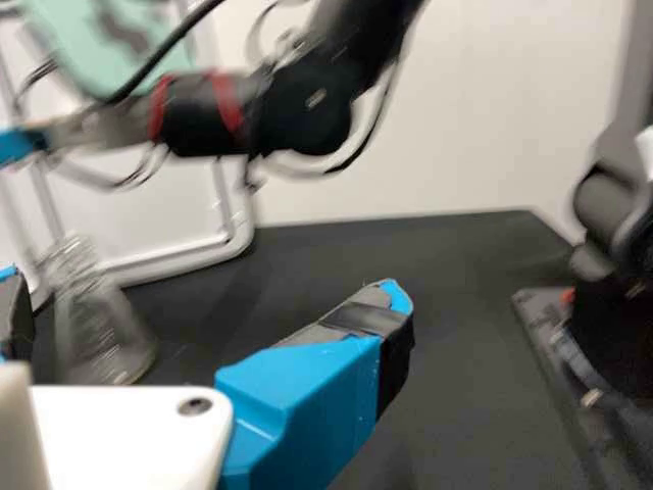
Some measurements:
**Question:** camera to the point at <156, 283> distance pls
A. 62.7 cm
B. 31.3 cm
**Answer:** A. 62.7 cm

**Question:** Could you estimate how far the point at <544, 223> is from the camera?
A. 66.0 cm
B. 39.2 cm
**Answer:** A. 66.0 cm

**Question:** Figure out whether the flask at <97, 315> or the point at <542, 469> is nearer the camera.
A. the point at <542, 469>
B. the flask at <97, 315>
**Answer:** A. the point at <542, 469>

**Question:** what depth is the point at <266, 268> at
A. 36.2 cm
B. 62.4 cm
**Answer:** B. 62.4 cm

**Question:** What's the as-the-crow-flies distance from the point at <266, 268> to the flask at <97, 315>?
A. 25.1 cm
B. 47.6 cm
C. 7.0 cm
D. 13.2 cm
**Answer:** A. 25.1 cm

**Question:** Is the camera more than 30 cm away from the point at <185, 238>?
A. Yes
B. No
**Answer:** A. Yes

